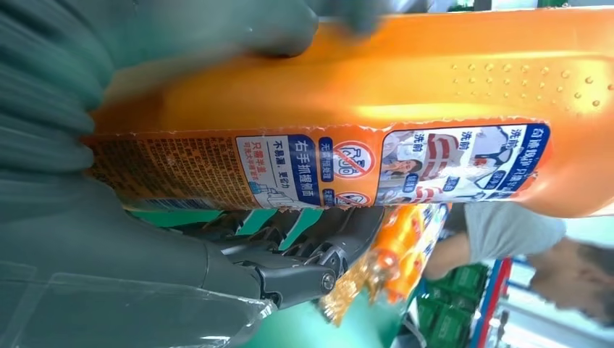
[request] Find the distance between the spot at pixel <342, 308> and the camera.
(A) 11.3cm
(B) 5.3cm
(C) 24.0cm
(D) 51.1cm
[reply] D
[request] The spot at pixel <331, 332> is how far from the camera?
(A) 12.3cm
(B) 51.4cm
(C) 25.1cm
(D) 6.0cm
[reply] B
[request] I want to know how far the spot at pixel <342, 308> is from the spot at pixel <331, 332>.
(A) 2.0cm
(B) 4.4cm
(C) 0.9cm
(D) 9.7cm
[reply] B
